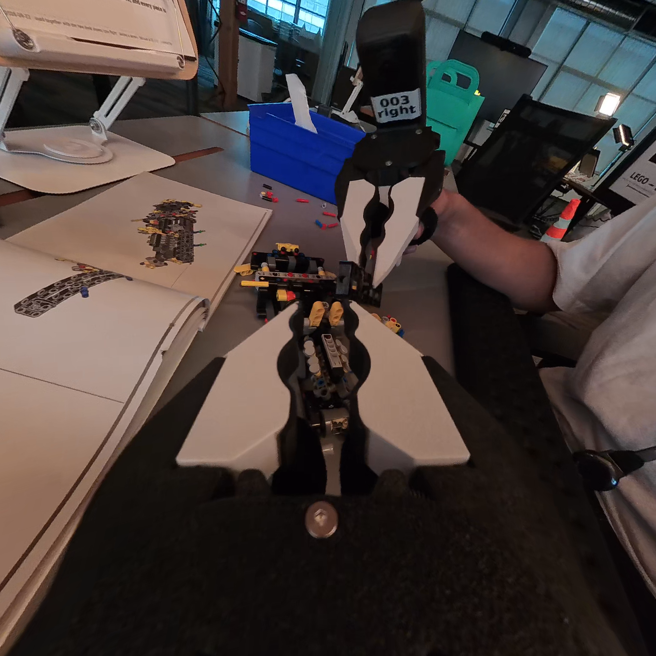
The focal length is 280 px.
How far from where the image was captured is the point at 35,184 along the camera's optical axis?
12.38 inches

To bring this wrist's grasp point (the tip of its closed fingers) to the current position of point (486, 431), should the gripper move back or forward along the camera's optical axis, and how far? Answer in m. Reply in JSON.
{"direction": "back", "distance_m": 0.083}

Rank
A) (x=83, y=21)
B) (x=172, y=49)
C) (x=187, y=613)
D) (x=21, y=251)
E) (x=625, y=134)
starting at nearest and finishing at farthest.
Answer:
(x=187, y=613), (x=21, y=251), (x=83, y=21), (x=172, y=49), (x=625, y=134)

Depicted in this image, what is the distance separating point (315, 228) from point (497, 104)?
654.1 centimetres

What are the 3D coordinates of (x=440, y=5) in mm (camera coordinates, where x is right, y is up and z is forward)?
(1994, 5733, 4890)

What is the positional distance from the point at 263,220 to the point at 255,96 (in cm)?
524.6

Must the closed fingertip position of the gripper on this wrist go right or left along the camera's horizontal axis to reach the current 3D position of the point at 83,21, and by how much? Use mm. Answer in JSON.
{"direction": "left", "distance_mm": 245}

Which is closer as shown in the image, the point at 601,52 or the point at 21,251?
the point at 21,251

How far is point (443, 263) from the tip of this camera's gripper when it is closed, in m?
0.416

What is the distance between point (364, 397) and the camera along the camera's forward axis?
0.260 feet

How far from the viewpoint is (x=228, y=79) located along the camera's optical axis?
3466 millimetres

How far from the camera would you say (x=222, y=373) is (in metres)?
0.087

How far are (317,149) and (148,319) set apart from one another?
16.97 inches

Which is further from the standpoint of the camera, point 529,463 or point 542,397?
point 542,397

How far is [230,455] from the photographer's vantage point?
0.064 metres

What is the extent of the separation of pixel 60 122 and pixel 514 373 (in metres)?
3.053

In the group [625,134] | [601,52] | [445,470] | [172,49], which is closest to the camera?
[445,470]

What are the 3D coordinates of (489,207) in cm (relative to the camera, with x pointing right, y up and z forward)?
(68.1, 50.6, 116.1)

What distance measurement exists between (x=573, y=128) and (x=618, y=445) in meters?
1.256

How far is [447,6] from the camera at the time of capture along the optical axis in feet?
15.918

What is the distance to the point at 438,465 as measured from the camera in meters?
0.063

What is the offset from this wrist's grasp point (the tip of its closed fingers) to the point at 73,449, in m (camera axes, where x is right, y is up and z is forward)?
(-0.144, -0.083, 0.003)

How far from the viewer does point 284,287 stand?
25.9cm

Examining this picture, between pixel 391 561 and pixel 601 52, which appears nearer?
pixel 391 561

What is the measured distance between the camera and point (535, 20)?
183.29 inches

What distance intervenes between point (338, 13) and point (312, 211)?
22.527 ft

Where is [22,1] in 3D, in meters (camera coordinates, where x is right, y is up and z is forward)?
(-0.262, 0.279, 0.235)
